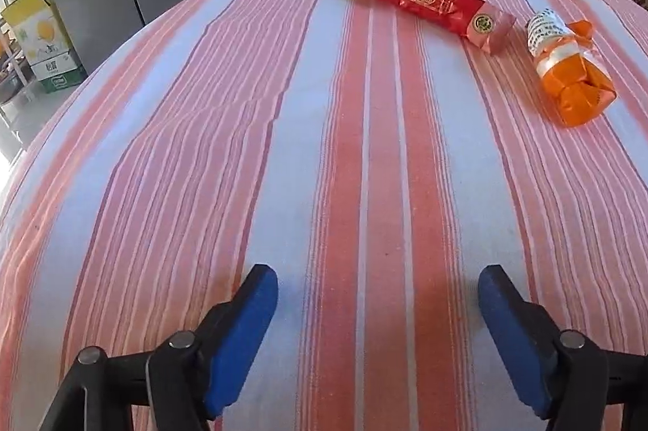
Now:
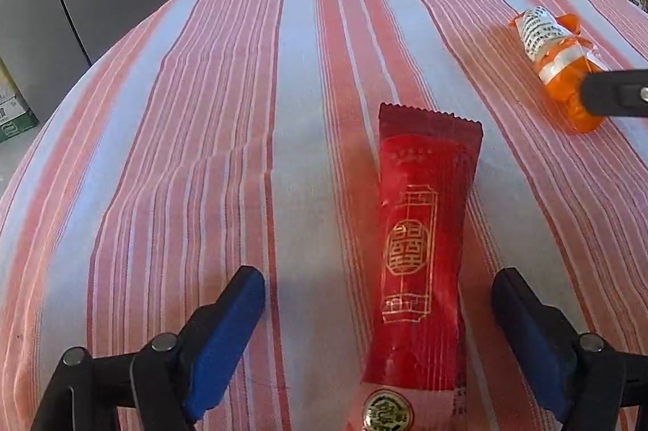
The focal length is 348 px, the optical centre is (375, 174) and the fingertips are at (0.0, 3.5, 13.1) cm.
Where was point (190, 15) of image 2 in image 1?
out of view
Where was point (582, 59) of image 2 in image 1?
[576, 56]
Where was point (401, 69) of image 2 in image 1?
[411, 56]
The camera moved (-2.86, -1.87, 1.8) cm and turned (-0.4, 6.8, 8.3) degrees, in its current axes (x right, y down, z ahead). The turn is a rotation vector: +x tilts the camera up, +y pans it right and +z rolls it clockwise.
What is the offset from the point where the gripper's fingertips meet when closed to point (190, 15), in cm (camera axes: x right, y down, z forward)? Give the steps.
Match in image 1: out of view, so can't triangulate
Depth ≈ 24.8 cm
Right of the camera ≈ -16.1 cm
Down from the camera ≈ -13.9 cm
From the fingertips = (right, down, depth) − fingertips = (-16.1, -13.9, 24.8) − (0.0, 3.5, 13.1) = (-16.1, -17.4, 11.7) cm
Between the fingers? no
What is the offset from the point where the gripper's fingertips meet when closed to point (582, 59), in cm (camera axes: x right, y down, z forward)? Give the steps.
Match in image 1: (576, 56)
Lens distortion: too large to triangulate
Depth ≈ 15.7 cm
Right of the camera ≈ 11.2 cm
Down from the camera ≈ -6.3 cm
From the fingertips = (right, down, depth) − fingertips = (11.2, -6.3, 15.7) − (0.0, 3.5, 13.1) = (11.2, -9.8, 2.6) cm
Between the fingers? no
